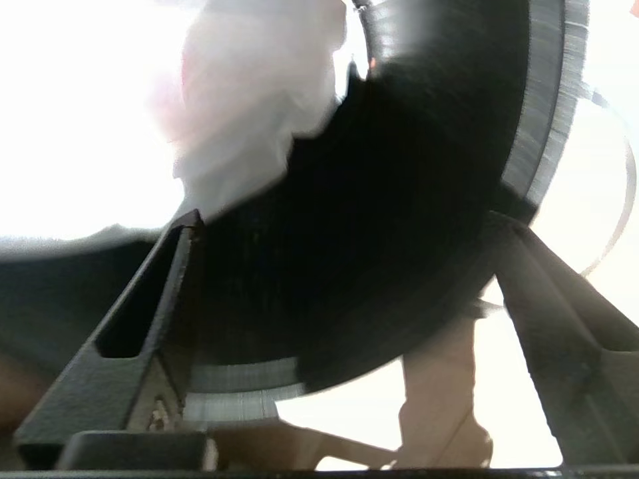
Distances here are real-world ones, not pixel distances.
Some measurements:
the spot at (622, 93) → the spot at (604, 118) length: 2.2 centimeters
measured depth of the spot at (598, 225): 41.4 centimeters
the spot at (635, 307) camera range: 44.0 centimeters
the spot at (638, 113) observed depth: 36.9 centimeters
the spot at (622, 93) range from camera: 36.3 centimeters
distance from camera to the spot at (627, 134): 37.6 centimeters
